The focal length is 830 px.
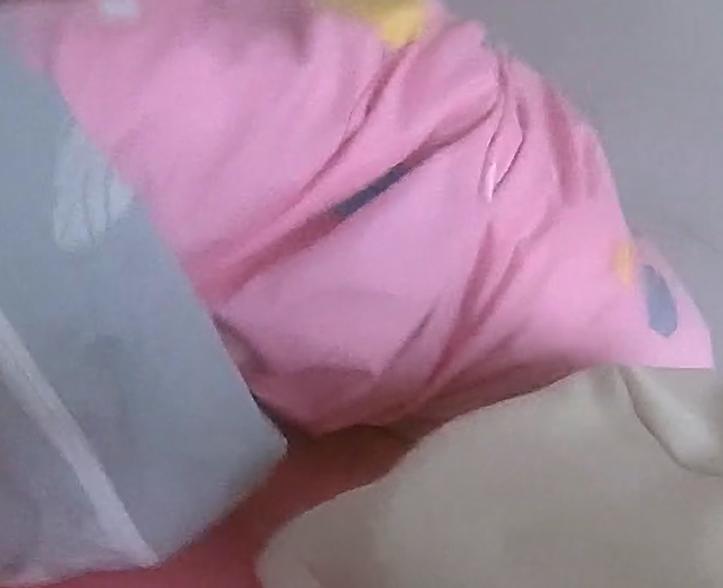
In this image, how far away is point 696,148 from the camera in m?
1.22

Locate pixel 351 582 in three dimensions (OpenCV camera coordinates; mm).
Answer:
(-5, 104, 291)

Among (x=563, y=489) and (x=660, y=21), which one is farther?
(x=660, y=21)

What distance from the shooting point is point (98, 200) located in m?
0.30

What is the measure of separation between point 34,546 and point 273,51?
0.26 m

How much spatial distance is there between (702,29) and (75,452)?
3.881ft

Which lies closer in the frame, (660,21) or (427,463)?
(427,463)

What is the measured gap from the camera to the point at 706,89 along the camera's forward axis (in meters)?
1.20

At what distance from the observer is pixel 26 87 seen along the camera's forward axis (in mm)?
296

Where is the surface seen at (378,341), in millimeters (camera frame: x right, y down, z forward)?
(9, 24, 427)

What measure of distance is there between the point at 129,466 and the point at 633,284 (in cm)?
31.5

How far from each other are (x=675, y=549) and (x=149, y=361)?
21.5 cm

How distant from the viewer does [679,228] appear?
1.25 metres

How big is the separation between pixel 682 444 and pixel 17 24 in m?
0.37

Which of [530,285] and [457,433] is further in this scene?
[530,285]

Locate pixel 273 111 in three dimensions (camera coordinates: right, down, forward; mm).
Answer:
(-44, -89, 399)

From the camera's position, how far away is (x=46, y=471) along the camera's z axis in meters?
0.31

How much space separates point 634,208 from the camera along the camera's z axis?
132.3 cm

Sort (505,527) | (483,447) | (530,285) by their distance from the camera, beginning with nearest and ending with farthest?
1. (505,527)
2. (483,447)
3. (530,285)

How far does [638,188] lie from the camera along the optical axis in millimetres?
1312

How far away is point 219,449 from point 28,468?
0.09 m

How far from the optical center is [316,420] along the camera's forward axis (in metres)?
0.44

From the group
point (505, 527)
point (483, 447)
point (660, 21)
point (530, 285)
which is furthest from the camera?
point (660, 21)
